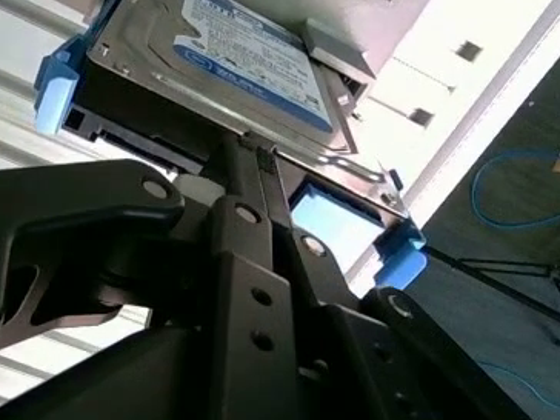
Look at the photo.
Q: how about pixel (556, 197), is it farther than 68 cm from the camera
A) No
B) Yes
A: B
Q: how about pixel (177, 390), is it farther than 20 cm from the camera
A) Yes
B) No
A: B
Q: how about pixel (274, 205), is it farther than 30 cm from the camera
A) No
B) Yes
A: A
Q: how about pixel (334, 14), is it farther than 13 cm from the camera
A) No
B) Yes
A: B
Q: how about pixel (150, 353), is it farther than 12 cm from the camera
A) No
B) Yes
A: A
